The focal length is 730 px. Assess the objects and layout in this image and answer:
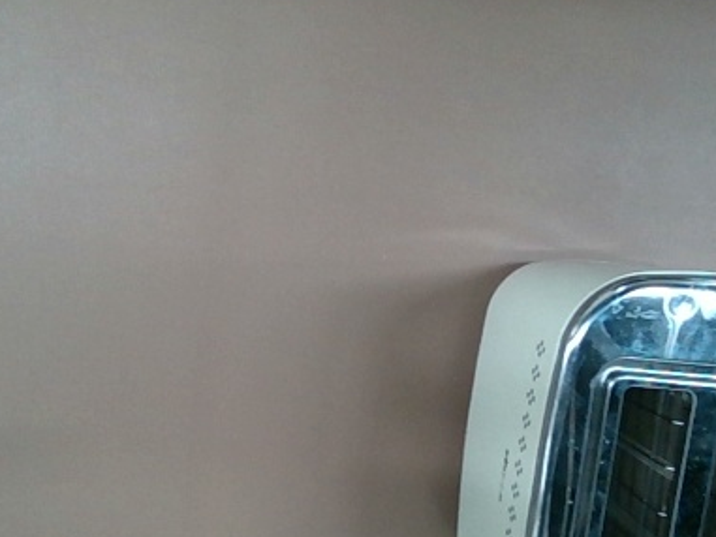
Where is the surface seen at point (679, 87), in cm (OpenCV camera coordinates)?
(22.4, -12.6, 53.2)

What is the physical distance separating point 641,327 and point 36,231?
396mm

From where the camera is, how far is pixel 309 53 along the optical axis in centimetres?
51.3

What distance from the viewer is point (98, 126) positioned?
50.5 centimetres

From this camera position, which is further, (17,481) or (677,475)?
(17,481)

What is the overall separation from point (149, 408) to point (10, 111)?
0.748ft

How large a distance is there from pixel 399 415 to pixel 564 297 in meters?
0.189

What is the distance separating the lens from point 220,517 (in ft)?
1.717

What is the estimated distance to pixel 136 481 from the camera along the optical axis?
518 millimetres

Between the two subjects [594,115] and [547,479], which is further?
[594,115]

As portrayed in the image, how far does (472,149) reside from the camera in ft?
1.718

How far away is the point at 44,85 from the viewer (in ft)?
1.643

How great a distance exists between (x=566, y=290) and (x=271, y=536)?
291 mm

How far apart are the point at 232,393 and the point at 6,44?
0.286 meters

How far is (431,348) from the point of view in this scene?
0.528 meters

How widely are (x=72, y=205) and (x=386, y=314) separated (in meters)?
0.234

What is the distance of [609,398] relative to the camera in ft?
1.154

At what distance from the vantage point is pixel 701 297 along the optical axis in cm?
35.4

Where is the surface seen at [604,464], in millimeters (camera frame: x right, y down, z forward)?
(120, 96, 353)

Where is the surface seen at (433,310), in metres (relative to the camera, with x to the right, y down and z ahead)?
(0.054, 0.031, 0.527)

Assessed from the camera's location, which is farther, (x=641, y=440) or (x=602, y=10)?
(x=602, y=10)
